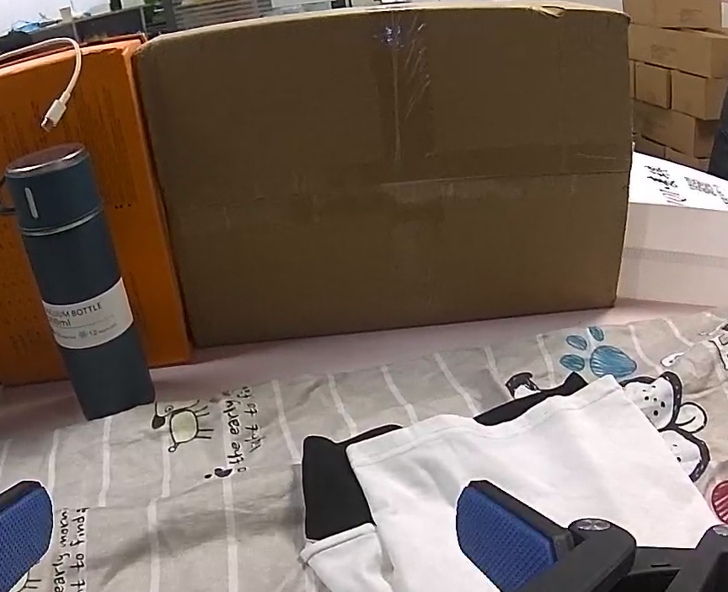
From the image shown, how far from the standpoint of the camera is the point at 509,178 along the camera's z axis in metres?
0.53

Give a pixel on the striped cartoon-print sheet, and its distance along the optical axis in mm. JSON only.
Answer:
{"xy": [186, 518], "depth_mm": 356}

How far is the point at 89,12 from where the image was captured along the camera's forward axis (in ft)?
11.13

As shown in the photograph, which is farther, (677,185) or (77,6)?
(77,6)

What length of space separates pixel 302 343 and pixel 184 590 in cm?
28.1

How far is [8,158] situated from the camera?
1.464 ft

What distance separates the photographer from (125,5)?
3301mm

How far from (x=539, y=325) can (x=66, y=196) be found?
0.42m

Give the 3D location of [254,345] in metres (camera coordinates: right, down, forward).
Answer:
(-0.100, 0.045, 0.571)

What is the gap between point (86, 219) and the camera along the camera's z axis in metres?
0.41

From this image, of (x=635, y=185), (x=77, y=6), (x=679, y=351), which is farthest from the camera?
(x=77, y=6)

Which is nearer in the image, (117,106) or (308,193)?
(117,106)

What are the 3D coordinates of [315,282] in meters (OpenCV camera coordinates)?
(-0.042, -0.012, 0.553)

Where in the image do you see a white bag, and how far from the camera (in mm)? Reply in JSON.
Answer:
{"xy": [718, 255], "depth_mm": 577}

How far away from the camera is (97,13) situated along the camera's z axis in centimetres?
336.6

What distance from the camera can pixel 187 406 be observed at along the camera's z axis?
471 mm

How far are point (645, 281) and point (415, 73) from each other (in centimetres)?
31.5

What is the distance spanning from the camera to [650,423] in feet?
1.29

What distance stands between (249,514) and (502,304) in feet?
1.05
